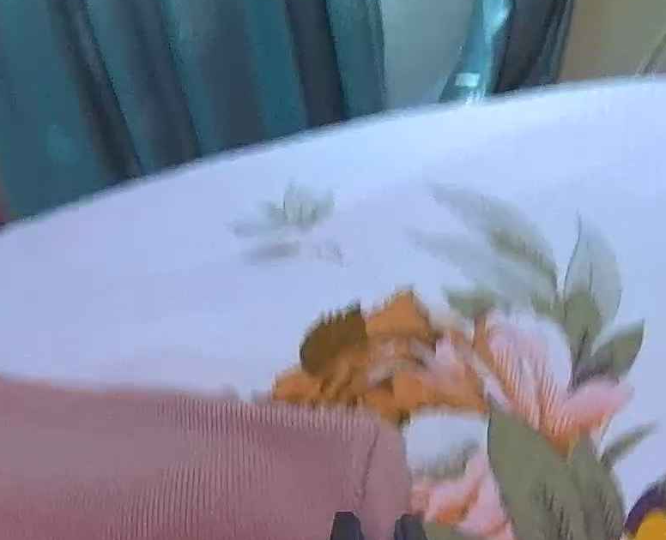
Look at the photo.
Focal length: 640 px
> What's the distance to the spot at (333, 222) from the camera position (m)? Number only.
0.308
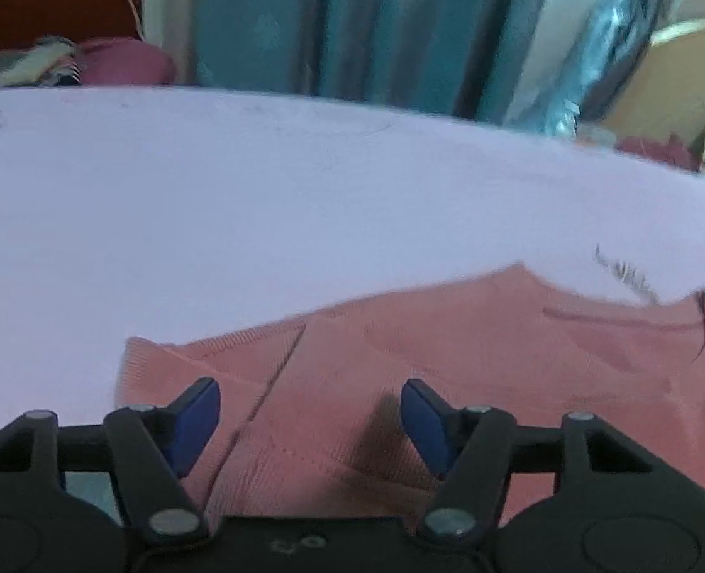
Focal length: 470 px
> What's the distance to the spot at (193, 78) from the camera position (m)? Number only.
1.069
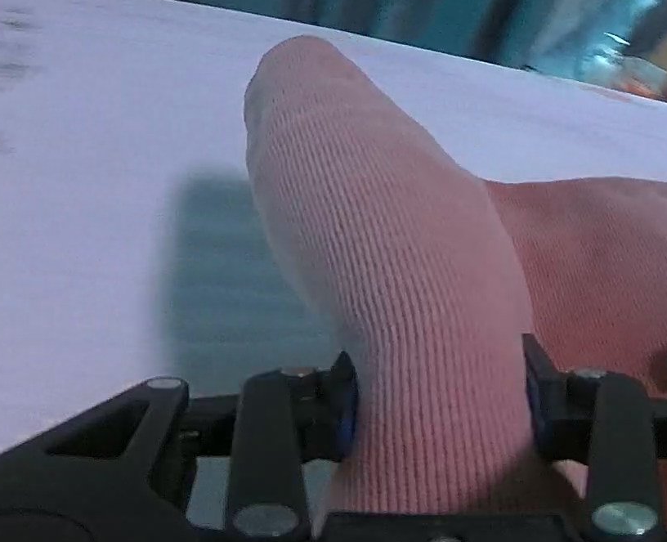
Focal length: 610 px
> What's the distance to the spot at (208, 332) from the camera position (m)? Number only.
0.283
